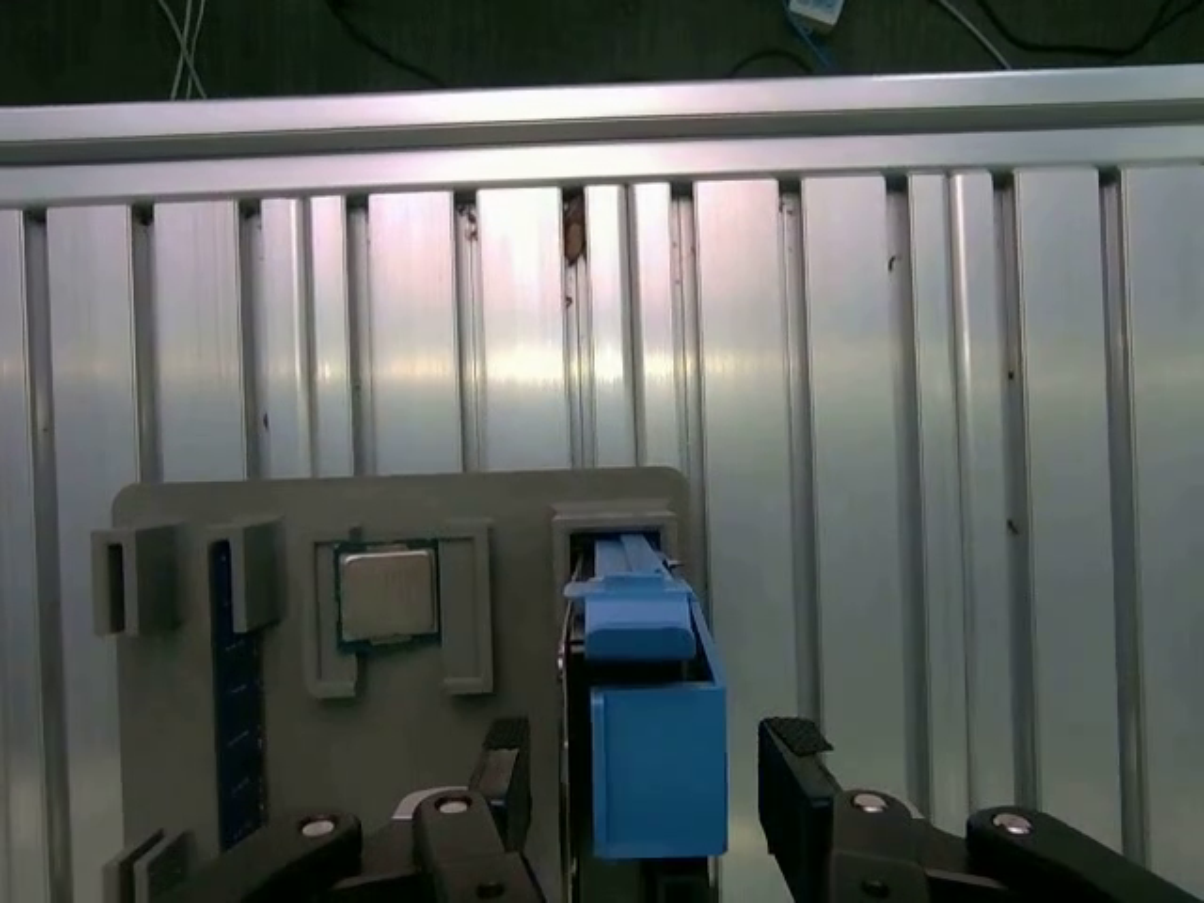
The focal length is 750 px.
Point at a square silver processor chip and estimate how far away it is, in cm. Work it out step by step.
Location: (386, 584)
Opposite edges: (341, 596), (435, 593)
Apparent span = √((435 − 341)² + (596 − 593)²) = 94 px
Real span ≈ 3.1 cm
Depth = focal length × real span / apparent span = 750 × 3.1 / 94 = 24.7 cm
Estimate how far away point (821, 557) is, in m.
0.274
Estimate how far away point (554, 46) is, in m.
1.091
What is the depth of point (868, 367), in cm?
27.5
